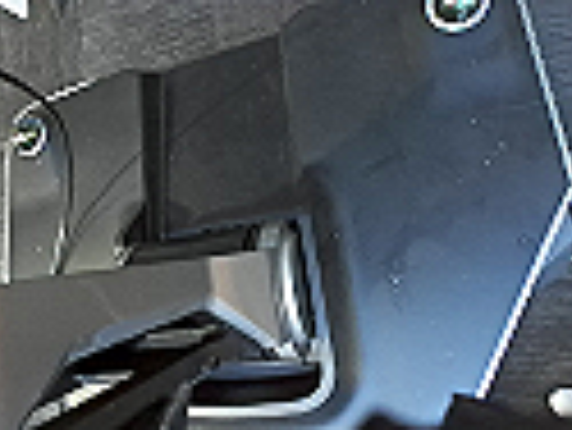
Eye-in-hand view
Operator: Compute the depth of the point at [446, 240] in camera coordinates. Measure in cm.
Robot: 37.4 centimeters from the camera.
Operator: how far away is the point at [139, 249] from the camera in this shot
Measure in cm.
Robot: Depth: 37.6 centimeters.
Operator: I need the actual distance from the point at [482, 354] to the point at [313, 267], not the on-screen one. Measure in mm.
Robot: Best guess: 159 millimeters.
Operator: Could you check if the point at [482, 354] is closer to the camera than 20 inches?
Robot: Yes
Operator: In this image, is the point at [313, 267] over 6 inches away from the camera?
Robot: Yes
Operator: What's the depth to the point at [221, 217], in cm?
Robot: 46.0 centimeters or so.
